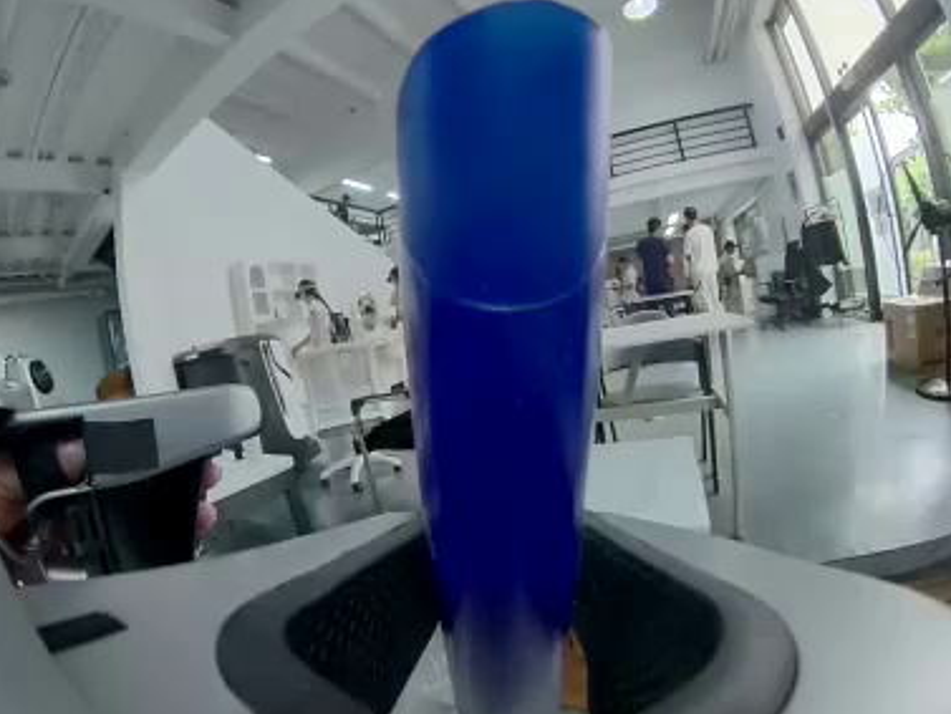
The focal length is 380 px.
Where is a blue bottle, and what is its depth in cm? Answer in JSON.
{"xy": [503, 97], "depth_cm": 4.8}
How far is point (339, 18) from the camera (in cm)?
441.0
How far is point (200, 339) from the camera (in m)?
2.782
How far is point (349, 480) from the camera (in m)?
2.256
